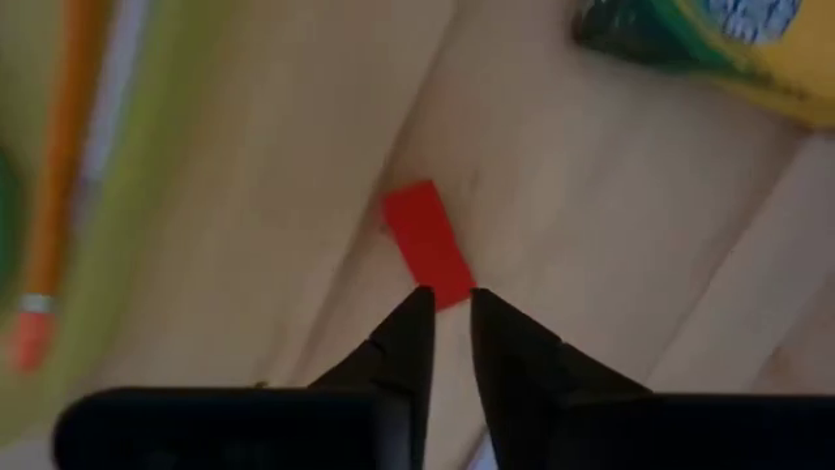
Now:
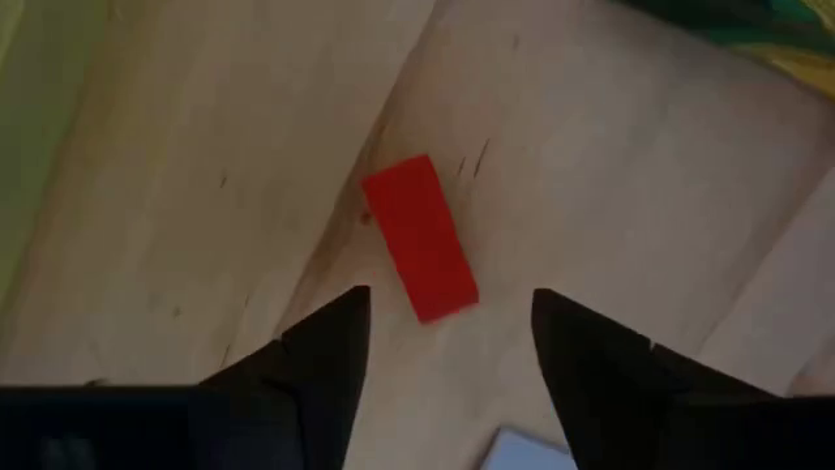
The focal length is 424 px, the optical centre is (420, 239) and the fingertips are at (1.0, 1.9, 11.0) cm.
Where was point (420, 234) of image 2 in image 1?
[425, 242]
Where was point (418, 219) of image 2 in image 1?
[423, 231]
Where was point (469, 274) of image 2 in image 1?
[467, 272]
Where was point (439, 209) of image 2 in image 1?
[439, 222]
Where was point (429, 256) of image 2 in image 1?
[433, 259]
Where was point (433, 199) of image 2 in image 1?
[435, 214]
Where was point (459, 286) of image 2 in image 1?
[459, 283]
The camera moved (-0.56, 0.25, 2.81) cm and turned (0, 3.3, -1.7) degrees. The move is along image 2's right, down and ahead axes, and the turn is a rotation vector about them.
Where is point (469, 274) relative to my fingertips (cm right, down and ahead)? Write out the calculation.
Same point in image 1: (467, 272)
Lens distortion: small
Without the rotation = (467, 272) rotated by (0, -3.3, 1.7) degrees = (441, 273)
Disparity in x = 441 - 469 = -28 px
Pixels from centre = 441 - 420 = 21 px
Depth = (focal length * move right - pixels from centre * move ahead) / disparity = (424 * (-0.56) - 21 * 2.81) / (-28) = (-237.44 - 59.01) / (-28) = -296.45 / (-28) = 10.6 cm
Right of the camera = (x - centre x) * depth / focal length = (469 - 420) * 10.6 / 424 = 1.2 cm
Down from the camera = (y - centre y) * depth / focal length = (274 - 239) * 10.6 / 424 = 0.9 cm
From the fingertips = (right, down, depth) - fingertips = (1.2, 0.9, 10.6) - (1.0, 1.9, 11.0) = (0.2, -1.0, -0.4) cm
Would closing now pinch that exact spot? maybe
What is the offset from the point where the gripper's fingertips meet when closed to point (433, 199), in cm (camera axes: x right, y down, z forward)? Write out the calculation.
Same point in image 1: (435, 214)
Lens distortion: small
Without the rotation = (435, 214) rotated by (0, -3.3, 1.7) degrees = (411, 214)
Disparity in x = 411 - 433 = -22 px
Pixels from centre = 411 - 420 = -9 px
Depth = (focal length * move right - pixels from centre * move ahead) / disparity = (424 * (-0.56) - (-9) * 2.81) / (-22) = (-237.44 - (-25.29)) / (-22) = -212.15 / (-22) = 9.6 cm
Right of the camera = (x - centre x) * depth / focal length = (433 - 420) * 9.6 / 424 = 0.3 cm
Down from the camera = (y - centre y) * depth / focal length = (199 - 239) * 9.6 / 424 = -0.9 cm
From the fingertips = (right, down, depth) - fingertips = (0.3, -0.9, 9.6) - (1.0, 1.9, 11.0) = (-0.7, -2.8, -1.4) cm
Would closing now pinch that exact spot? no
